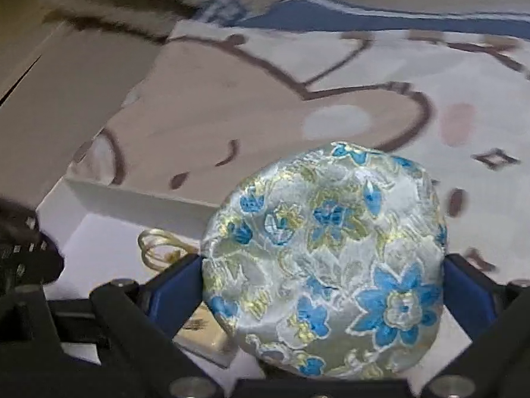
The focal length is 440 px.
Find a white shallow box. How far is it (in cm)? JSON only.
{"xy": [96, 223], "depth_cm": 39.3}
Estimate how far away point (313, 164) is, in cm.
13.7
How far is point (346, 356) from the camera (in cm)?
11.7
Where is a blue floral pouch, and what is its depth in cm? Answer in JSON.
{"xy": [324, 252], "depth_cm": 12.7}
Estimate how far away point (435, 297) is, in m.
0.12
